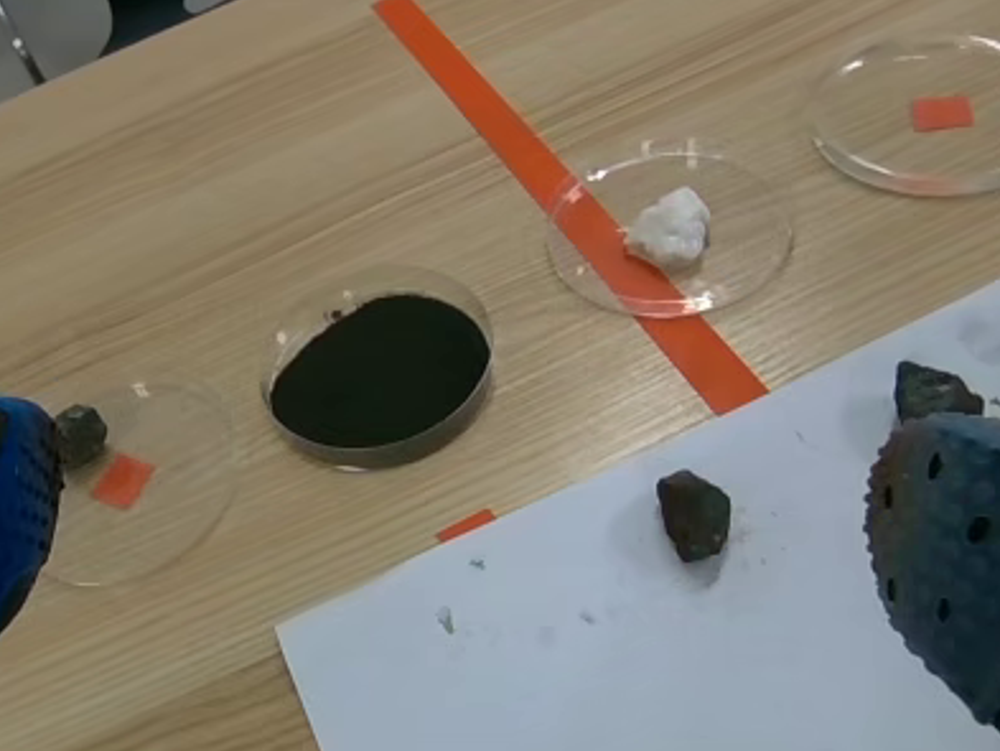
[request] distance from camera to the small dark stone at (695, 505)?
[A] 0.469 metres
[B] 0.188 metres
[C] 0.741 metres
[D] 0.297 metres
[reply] D
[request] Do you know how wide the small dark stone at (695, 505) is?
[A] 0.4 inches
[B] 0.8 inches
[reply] B
